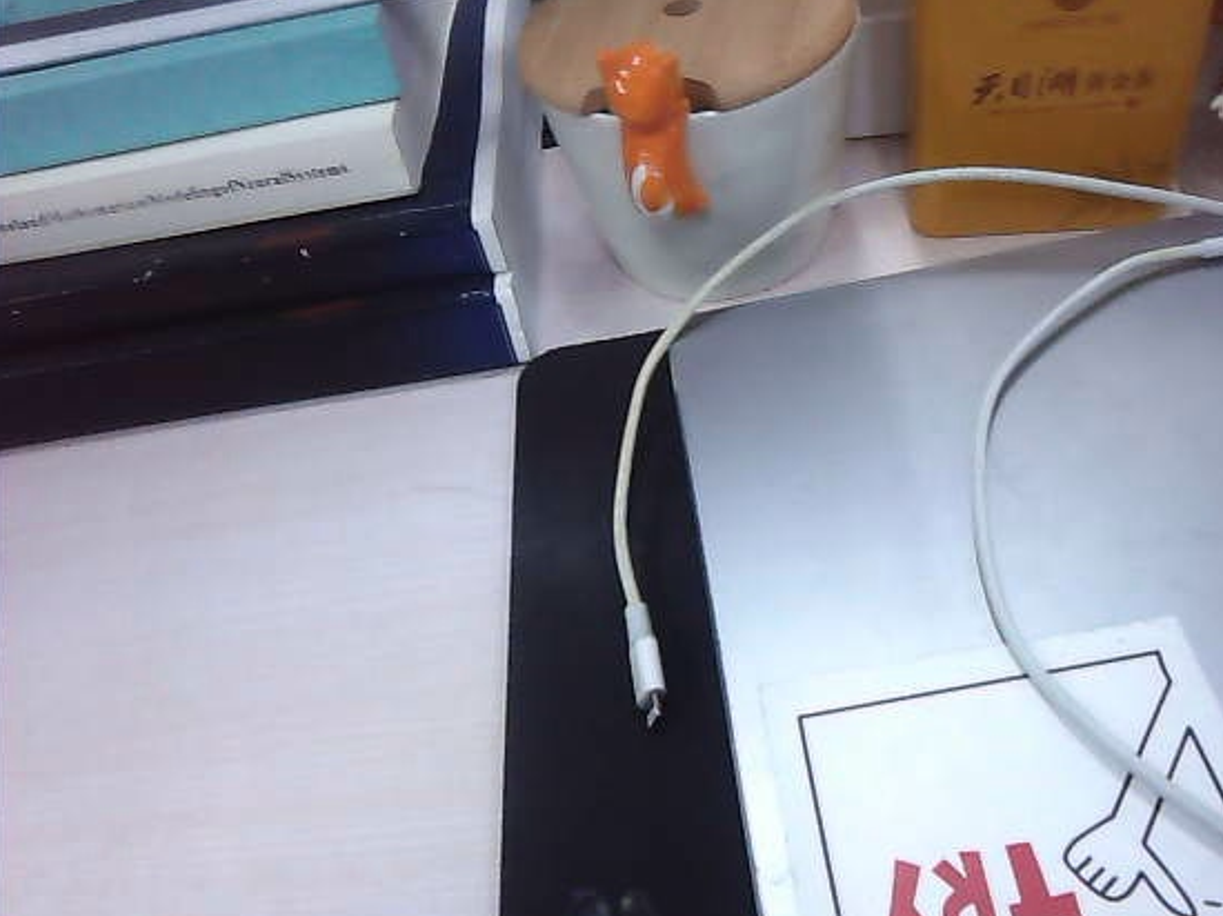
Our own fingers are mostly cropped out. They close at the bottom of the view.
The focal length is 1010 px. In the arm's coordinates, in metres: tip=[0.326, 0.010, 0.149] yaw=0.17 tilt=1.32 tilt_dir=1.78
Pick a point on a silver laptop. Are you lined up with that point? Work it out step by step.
Silver laptop: at (1204, 454)
Spot straight below the gripper: below the image
Gap right in the image ≈ 0.112 m
Gap up in the image ≈ 0.145 m
Image right, in the arm's axes = (cos(yaw), sin(yaw)) = (cos(0.17), sin(0.17)) = (0.986, 0.169)
Image up, in the arm's axes = (-sin(yaw), cos(yaw)) = (-0.169, 0.986)
Move = gap right × image right + gap up × image up = 0.112 × (0.986, 0.169) + 0.145 × (-0.169, 0.986) = (0.086, 0.162) m
Goal = tip + move = (0.326, 0.010) + (0.086, 0.162) = (0.412, 0.172) m
Length of the move = √(0.086² + 0.162²) = 0.183 m
Lined up (within 0.02 m)? 0.183 ≥ 0.02, so no
